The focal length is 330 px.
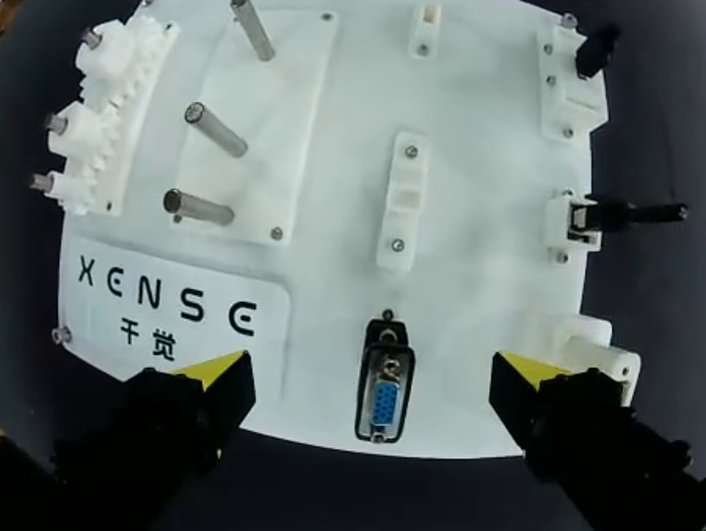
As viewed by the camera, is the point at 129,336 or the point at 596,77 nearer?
the point at 596,77

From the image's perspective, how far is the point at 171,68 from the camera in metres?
0.141

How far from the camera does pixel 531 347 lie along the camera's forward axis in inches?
4.90

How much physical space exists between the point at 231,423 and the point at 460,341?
0.324ft

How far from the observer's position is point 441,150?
0.136 m

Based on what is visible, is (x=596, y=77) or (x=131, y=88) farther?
(x=131, y=88)

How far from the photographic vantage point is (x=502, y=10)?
5.13 inches

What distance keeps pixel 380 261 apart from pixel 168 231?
101mm

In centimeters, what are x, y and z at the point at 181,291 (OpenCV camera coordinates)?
(-8.1, 1.3, 14.2)

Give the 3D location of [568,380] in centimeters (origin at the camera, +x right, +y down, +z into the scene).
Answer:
(6.1, 3.5, 7.7)

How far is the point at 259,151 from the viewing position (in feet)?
0.440

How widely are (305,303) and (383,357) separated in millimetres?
53

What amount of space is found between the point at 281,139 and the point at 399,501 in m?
0.194

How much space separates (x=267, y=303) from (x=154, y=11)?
0.685 ft

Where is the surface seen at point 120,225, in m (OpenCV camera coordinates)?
(-0.125, -0.018, 0.144)

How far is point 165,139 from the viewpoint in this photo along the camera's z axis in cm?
14.2

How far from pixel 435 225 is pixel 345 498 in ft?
0.498

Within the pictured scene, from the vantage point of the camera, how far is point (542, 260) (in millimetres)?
134

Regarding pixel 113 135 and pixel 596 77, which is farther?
pixel 113 135

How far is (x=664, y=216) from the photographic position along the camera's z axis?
0.220 ft

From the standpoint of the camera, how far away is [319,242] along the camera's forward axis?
140 millimetres
